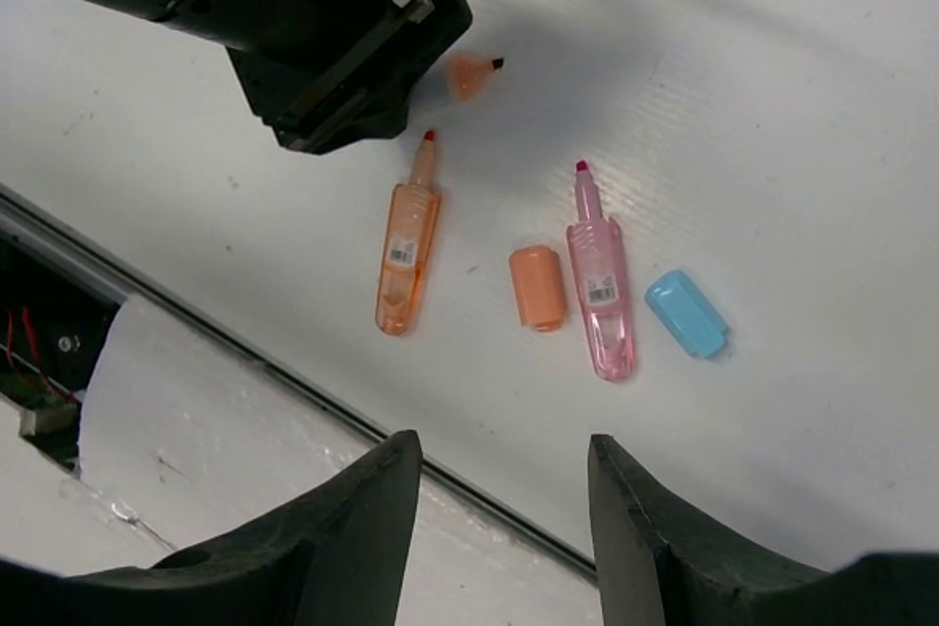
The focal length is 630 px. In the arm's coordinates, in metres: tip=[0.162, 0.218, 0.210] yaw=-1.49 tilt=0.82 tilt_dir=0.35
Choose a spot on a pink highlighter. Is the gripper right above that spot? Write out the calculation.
Pink highlighter: pixel (594, 237)
Where the gripper would land: (616, 372)
Gap right in the image ≈ -0.011 m
Gap up in the image ≈ 0.070 m
Image right, in the arm's axes = (cos(yaw), sin(yaw)) = (cos(-1.49), sin(-1.49)) = (0.081, -0.997)
Image up, in the arm's axes = (-sin(yaw), cos(yaw)) = (0.997, 0.081)
Move = gap right × image right + gap up × image up = -0.011 × (0.081, -0.997) + 0.070 × (0.997, 0.081) = (0.069, 0.017) m
Target = tip + move = (0.162, 0.218) + (0.069, 0.017) = (0.231, 0.235) m
Length of the move = √(0.069² + 0.017²) = 0.071 m
Lined up (within 0.02 m)? 0.071 ≥ 0.02, so no
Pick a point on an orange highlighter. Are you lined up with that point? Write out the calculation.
Orange highlighter: pixel (417, 200)
Where the gripper would land: (616, 372)
Gap right in the image ≈ -0.108 m
Gap up in the image ≈ 0.093 m
Image right, in the arm's axes = (cos(yaw), sin(yaw)) = (cos(-1.49), sin(-1.49)) = (0.081, -0.997)
Image up, in the arm's axes = (-sin(yaw), cos(yaw)) = (0.997, 0.081)
Move = gap right × image right + gap up × image up = -0.108 × (0.081, -0.997) + 0.093 × (0.997, 0.081) = (0.084, 0.115) m
Target = tip + move = (0.162, 0.218) + (0.084, 0.115) = (0.246, 0.333) m
Length of the move = √(0.084² + 0.115²) = 0.142 m
Lined up (within 0.02 m)? 0.142 ≥ 0.02, so no
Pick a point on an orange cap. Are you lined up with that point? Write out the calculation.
Orange cap: pixel (537, 277)
Where the gripper would land: (616, 372)
Gap right in the image ≈ -0.040 m
Gap up in the image ≈ 0.050 m
Image right, in the arm's axes = (cos(yaw), sin(yaw)) = (cos(-1.49), sin(-1.49)) = (0.081, -0.997)
Image up, in the arm's axes = (-sin(yaw), cos(yaw)) = (0.997, 0.081)
Move = gap right × image right + gap up × image up = -0.040 × (0.081, -0.997) + 0.050 × (0.997, 0.081) = (0.047, 0.044) m
Target = tip + move = (0.162, 0.218) + (0.047, 0.044) = (0.209, 0.262) m
Length of the move = √(0.047² + 0.044²) = 0.064 m
Lined up (within 0.02 m)? 0.064 ≥ 0.02, so no
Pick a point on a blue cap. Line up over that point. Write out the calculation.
Blue cap: pixel (676, 299)
Where the gripper would land: (616, 372)
Gap right in the image ≈ 0.030 m
Gap up in the image ≈ 0.038 m
Image right, in the arm's axes = (cos(yaw), sin(yaw)) = (cos(-1.49), sin(-1.49)) = (0.081, -0.997)
Image up, in the arm's axes = (-sin(yaw), cos(yaw)) = (0.997, 0.081)
Move = gap right × image right + gap up × image up = 0.030 × (0.081, -0.997) + 0.038 × (0.997, 0.081) = (0.040, -0.027) m
Target = tip + move = (0.162, 0.218) + (0.040, -0.027) = (0.202, 0.191) m
Length of the move = √(0.040² + (-0.027)²) = 0.048 m
Lined up already (within 0.02 m)? 0.048 ≥ 0.02, so no
